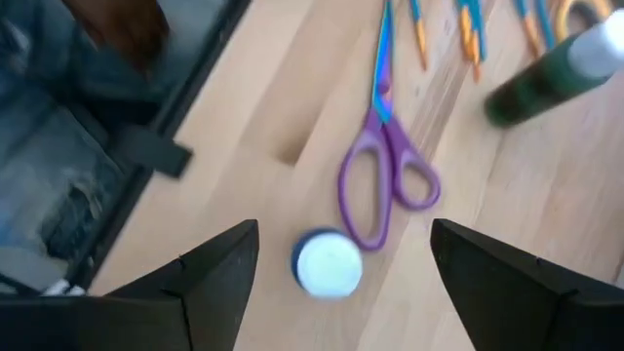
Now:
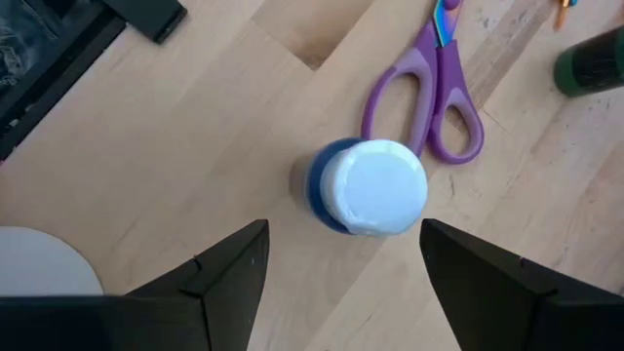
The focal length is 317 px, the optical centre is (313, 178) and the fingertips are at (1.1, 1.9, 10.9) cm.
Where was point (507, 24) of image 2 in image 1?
[435, 90]
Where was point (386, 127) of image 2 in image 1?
[359, 196]
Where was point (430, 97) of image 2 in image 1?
[386, 164]
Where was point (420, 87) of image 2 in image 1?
[377, 158]
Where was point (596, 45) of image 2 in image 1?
[516, 82]
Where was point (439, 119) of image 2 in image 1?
[399, 179]
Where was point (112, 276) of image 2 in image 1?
out of view
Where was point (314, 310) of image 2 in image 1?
out of view
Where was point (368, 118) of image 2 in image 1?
[341, 195]
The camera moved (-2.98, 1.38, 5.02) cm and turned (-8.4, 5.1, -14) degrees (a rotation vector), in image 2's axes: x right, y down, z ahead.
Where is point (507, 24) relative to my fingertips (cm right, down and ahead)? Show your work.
Same point in image 1: (435, 90)
Lens distortion: small
Without the rotation = (435, 90) rotated by (8.4, -5.1, 14) degrees = (432, 72)
Shift in x = 432 − 507 = -75 px
Pixels from centre = 432 − 313 = 119 px
Depth = (focal length × move right − pixels from centre × move ahead) / shift = (317 × (-2.98) − 119 × 5.02) / (-75) = (-944.66 − 597.38) / (-75) = -1542.04 / (-75) = 20.6 cm
Right of the camera ≈ 12.9 cm
Down from the camera ≈ -10.1 cm
From the fingertips = (right, down, depth) − fingertips = (12.9, -10.1, 20.6) − (1.1, 1.9, 10.9) = (11.8, -12.0, 9.7) cm
If I closed now, would that point be between the fingertips? no
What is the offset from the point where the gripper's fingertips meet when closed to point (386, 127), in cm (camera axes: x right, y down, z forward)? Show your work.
Same point in image 1: (359, 196)
Lens distortion: small
Without the rotation = (359, 196) rotated by (8.4, -5.1, 14) degrees = (331, 157)
Shift in x = 331 − 386 = -55 px
Pixels from centre = 331 − 313 = 18 px
Depth = (focal length × move right − pixels from centre × move ahead) / shift = (317 × (-2.98) − 18 × 5.02) / (-55) = (-944.66 − 90.36) / (-55) = -1035.02 / (-55) = 18.8 cm
Right of the camera = (x − centre x) × depth / focal length = (386 − 313) × 18.8 / 317 = 4.3 cm
Down from the camera = (y − centre y) × depth / focal length = (127 − 178) × 18.8 / 317 = -3.0 cm
From the fingertips = (right, down, depth) − fingertips = (4.3, -3.0, 18.8) − (1.1, 1.9, 10.9) = (3.2, -4.9, 7.9) cm
If I closed now, would that point be between the fingertips? no
